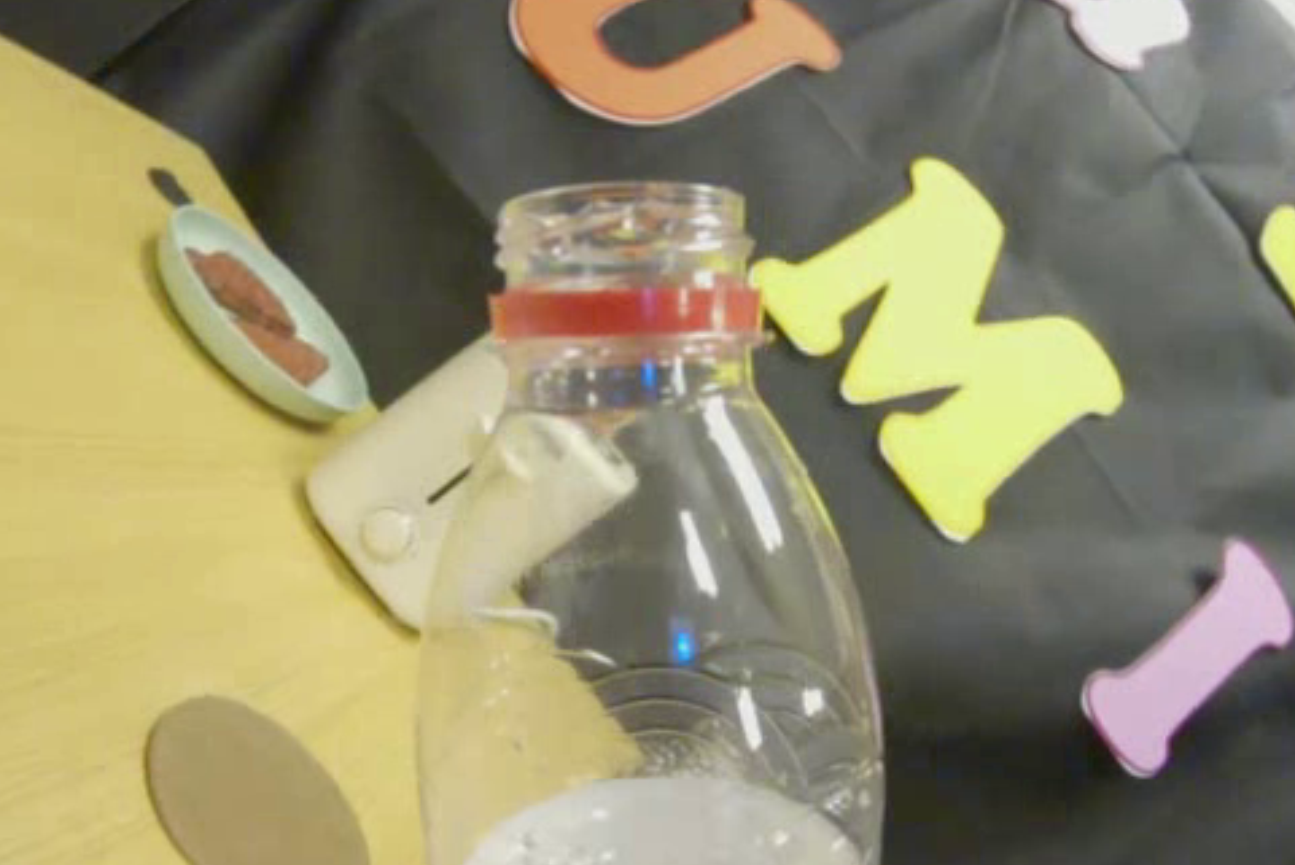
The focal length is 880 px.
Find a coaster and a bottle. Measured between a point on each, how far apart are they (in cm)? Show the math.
Coaster: at (246, 798), depth ≈ 28.4 cm
Bottle: at (652, 750), depth ≈ 9.3 cm
Gap in the image plane ≈ 17.3 cm
Depth gap = 28.4 - 9.3 = 19.1 cm
Straight-line distance = sqrt(gap in the image plane^2 + depth gap^2) = sqrt(17.3^2 + 19.1^2) = 25.8 cm
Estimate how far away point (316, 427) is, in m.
0.565
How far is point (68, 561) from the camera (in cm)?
29.2
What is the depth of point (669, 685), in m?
0.093
